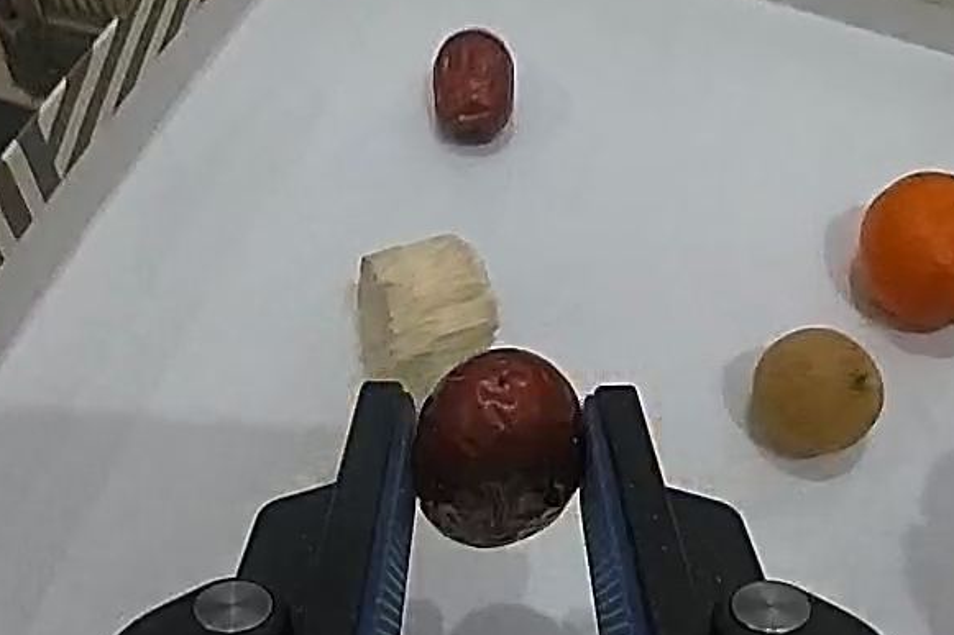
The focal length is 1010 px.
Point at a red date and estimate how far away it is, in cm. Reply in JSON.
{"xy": [472, 76], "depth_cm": 23.4}
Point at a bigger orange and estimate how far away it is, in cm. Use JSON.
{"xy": [928, 268], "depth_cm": 19.5}
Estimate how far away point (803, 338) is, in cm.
18.4
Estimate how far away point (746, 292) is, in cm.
21.6
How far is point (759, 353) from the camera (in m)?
0.206
